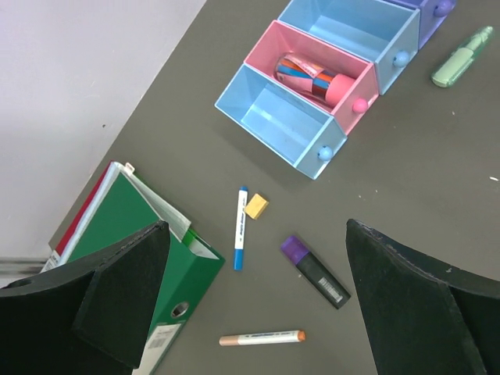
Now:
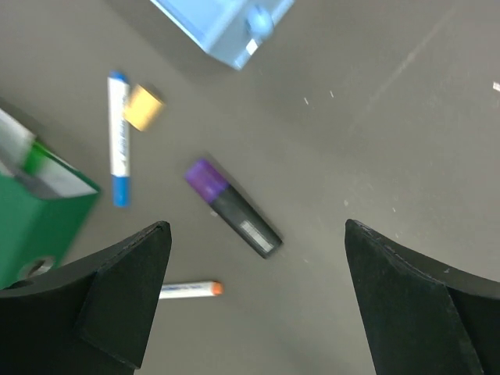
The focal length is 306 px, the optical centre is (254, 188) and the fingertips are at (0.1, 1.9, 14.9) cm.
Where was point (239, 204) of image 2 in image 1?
[317, 264]
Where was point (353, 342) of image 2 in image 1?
out of view
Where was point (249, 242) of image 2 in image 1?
[325, 295]
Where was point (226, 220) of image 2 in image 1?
[308, 278]
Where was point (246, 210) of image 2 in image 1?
[322, 269]
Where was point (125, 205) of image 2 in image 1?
[240, 269]
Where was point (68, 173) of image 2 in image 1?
[204, 248]
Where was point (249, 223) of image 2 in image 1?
[325, 279]
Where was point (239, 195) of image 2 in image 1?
[318, 260]
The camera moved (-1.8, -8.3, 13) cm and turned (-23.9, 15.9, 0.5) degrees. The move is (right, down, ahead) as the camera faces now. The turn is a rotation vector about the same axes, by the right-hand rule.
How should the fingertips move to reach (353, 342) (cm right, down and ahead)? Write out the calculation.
Match in image 1: out of view, so can't triangulate
Depth by eye: about 28.5 cm
Right of the camera: about 9.4 cm
Down from the camera: about 14.6 cm
From the fingertips = (right, down, depth) - fingertips = (9.4, 14.6, 28.5) - (0.1, 1.9, 14.9) = (9.3, 12.7, 13.6) cm
If I closed now, would that point be between the fingertips? no
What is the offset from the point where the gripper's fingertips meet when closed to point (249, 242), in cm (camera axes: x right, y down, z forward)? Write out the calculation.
Match in image 1: (325, 295)
Lens distortion: small
Without the rotation = (325, 295) rotated by (23.9, -15.9, -0.5) degrees = (237, 161)
Shift in y = 161 - 242 = -81 px
Pixels from centre = 161 - 188 = -27 px
Depth = (focal length * move down - pixels from centre * move ahead) / shift = (306 * (-8.3) - (-27) * 13) / (-81) = (-2539.8 - (-351)) / (-81) = -2188.8 / (-81) = 27.0 cm
Right of the camera = (x - centre x) * depth / focal length = (249 - 254) * 27.0 / 306 = -0.4 cm
Down from the camera = (y - centre y) * depth / focal length = (242 - 188) * 27.0 / 306 = 4.8 cm
From the fingertips = (right, down, depth) - fingertips = (-0.4, 4.8, 27.0) - (0.1, 1.9, 14.9) = (-0.5, 2.9, 12.1) cm
If I closed now, would that point be between the fingertips? no
